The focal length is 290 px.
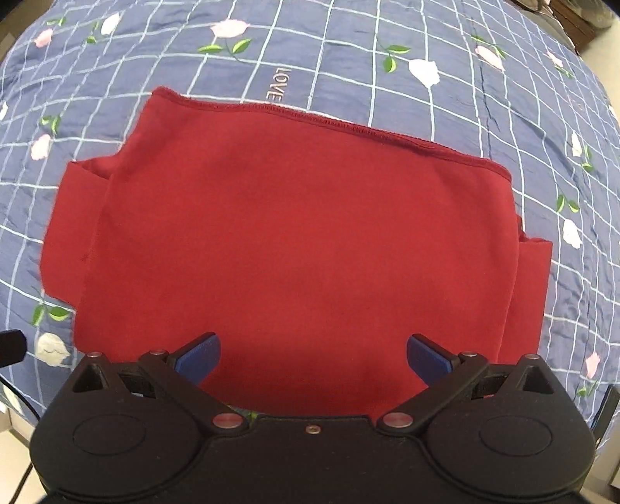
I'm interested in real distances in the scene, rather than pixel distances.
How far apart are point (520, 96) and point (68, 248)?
0.600m

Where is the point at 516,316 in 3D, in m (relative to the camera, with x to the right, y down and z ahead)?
(0.199, 0.047, 0.231)

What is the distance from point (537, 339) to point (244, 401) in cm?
29.2

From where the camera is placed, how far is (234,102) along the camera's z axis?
0.867ft

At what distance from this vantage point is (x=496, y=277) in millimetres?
233

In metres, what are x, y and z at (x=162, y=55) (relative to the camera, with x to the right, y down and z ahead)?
(-0.199, -0.280, 0.267)

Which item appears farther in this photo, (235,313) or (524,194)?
(524,194)

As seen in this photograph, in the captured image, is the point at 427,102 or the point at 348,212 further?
the point at 427,102

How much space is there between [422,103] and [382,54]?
0.087 m

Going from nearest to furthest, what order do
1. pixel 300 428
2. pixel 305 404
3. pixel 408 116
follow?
pixel 300 428 < pixel 305 404 < pixel 408 116

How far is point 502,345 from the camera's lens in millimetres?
230

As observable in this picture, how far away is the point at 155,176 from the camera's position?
0.768ft

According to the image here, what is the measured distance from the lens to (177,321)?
0.227 meters

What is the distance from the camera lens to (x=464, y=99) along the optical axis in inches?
11.26

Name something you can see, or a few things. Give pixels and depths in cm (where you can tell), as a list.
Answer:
- small red garment (295, 240): 24.3 cm
- black cable (16, 392)

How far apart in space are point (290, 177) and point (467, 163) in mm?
172

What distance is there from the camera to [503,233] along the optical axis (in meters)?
0.233

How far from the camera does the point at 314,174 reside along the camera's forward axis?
0.251m
